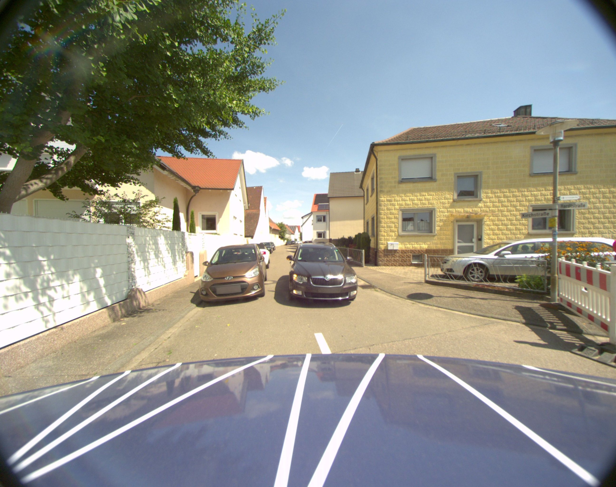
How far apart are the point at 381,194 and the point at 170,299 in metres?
10.7

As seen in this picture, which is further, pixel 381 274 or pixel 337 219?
pixel 337 219

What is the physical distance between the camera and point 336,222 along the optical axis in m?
25.2

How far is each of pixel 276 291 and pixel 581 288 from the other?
6835 millimetres

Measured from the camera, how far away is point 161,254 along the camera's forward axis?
6.41m

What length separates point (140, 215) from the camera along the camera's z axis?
9.24m

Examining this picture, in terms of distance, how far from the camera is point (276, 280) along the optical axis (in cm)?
931

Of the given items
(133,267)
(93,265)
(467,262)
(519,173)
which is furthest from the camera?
(519,173)

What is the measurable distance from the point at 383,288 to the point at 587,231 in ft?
36.8

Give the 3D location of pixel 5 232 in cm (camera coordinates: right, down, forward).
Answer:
(-379, -16, 270)

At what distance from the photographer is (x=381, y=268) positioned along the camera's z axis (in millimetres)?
11951

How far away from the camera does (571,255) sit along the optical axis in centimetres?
506

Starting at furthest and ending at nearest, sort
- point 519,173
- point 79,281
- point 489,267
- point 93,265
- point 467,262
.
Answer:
point 519,173 → point 489,267 → point 467,262 → point 93,265 → point 79,281

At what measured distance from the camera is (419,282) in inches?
334

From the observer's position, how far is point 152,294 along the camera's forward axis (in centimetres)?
600

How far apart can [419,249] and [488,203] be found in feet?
13.2

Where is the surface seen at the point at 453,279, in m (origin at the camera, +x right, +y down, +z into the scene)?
(5.18, 1.19, 7.75)

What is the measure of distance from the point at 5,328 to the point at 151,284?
3207 millimetres

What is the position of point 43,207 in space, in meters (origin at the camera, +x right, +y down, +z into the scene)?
(-12.15, -1.74, 9.88)

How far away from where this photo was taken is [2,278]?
267cm

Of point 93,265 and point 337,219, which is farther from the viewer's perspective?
point 337,219

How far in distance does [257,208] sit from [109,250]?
29983 millimetres

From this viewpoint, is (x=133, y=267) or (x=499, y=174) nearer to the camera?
(x=133, y=267)
